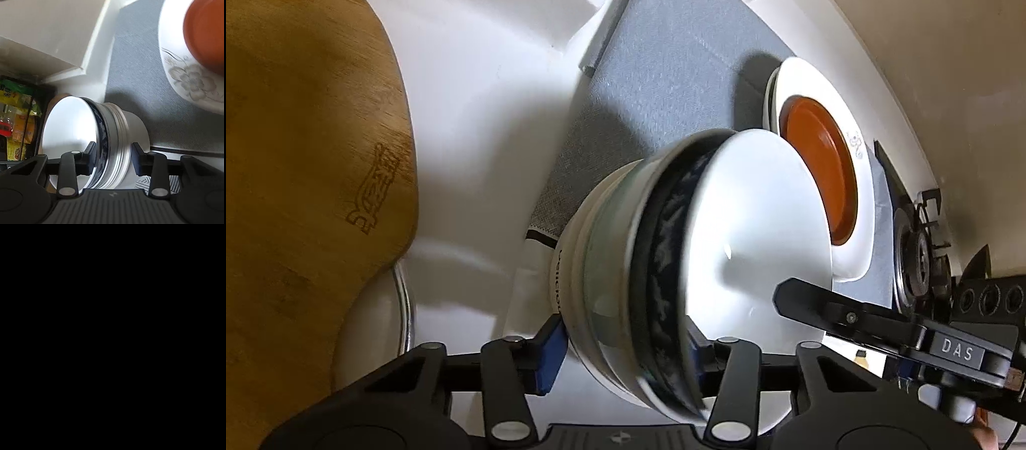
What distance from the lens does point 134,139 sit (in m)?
0.16

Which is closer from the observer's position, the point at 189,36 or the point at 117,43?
the point at 189,36

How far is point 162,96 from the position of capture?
0.20 metres

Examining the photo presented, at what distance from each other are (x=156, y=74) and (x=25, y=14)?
0.25m

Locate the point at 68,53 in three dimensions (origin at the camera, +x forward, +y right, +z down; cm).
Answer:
(28.0, -8.4, -11.2)

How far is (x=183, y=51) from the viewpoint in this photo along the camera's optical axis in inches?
6.65

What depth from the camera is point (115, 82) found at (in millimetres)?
282

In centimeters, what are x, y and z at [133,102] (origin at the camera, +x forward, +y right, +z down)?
(24.2, 3.2, -1.4)

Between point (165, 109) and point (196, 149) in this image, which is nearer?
point (196, 149)

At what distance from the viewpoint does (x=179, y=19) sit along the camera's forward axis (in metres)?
0.18

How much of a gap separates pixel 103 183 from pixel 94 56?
0.24 metres

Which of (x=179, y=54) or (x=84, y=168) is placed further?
(x=179, y=54)

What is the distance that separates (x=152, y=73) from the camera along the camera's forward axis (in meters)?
0.23

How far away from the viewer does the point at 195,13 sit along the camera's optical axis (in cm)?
16.4

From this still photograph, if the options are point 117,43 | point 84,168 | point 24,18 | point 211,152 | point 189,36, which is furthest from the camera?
point 117,43

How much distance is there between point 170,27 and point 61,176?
0.21 meters

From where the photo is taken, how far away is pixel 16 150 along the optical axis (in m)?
0.48

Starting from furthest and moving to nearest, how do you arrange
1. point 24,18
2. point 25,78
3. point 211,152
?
point 25,78
point 24,18
point 211,152

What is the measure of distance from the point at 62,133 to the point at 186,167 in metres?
0.15

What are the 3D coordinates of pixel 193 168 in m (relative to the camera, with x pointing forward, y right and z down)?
(0.072, 0.043, 0.030)

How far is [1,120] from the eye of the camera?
0.47m

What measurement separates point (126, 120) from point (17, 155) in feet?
1.66

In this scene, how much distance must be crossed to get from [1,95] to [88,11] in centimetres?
39.3
